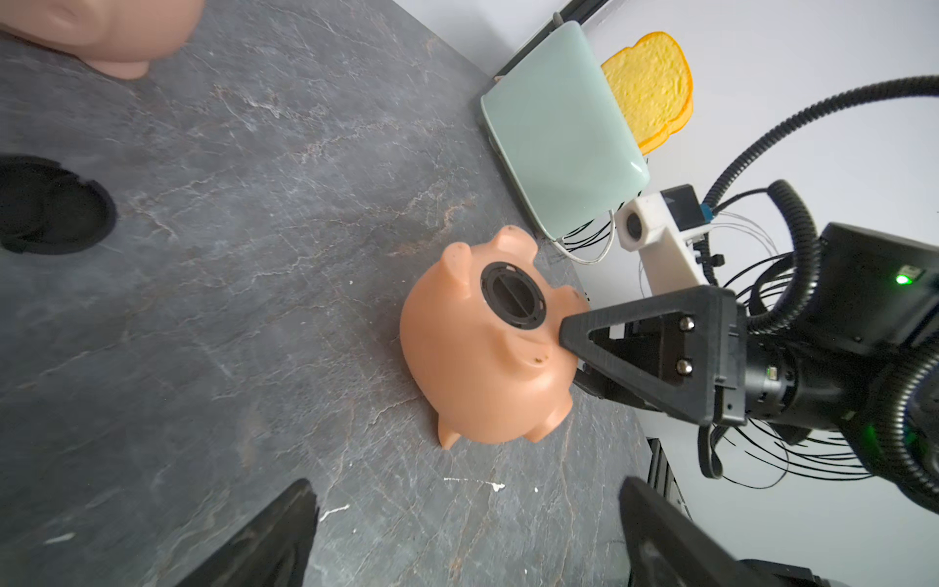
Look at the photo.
- gripper tip distance to the peach-tan piggy bank at (484, 312): 9 centimetres
